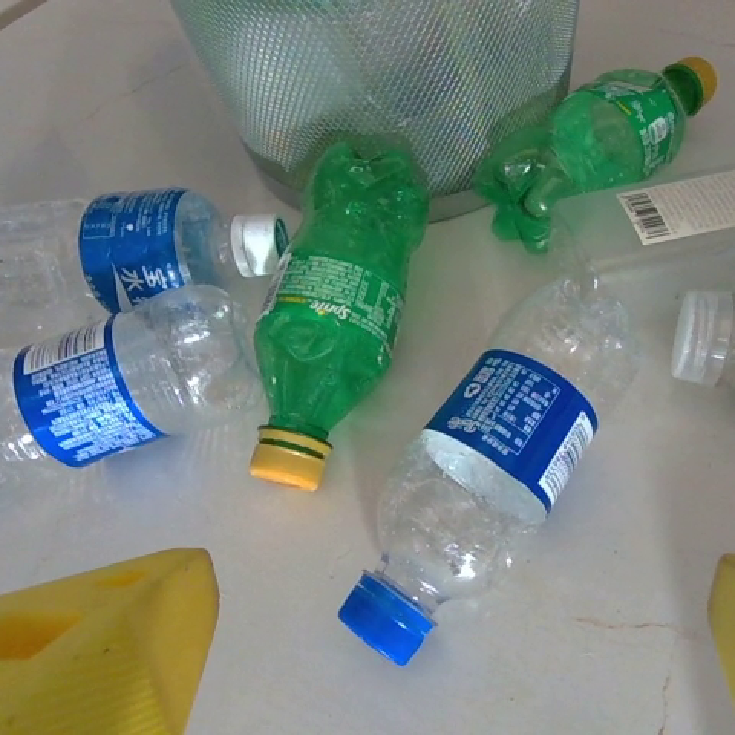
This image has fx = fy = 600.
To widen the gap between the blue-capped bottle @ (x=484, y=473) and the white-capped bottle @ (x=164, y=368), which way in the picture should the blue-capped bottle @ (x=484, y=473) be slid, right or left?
right
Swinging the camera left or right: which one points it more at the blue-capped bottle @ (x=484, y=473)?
right
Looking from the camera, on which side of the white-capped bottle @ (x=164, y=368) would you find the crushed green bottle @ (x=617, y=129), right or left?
right
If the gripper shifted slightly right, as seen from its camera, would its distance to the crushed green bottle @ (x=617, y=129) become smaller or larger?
smaller
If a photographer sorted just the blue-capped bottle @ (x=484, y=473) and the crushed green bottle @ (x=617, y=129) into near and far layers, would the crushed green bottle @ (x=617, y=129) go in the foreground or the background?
the background
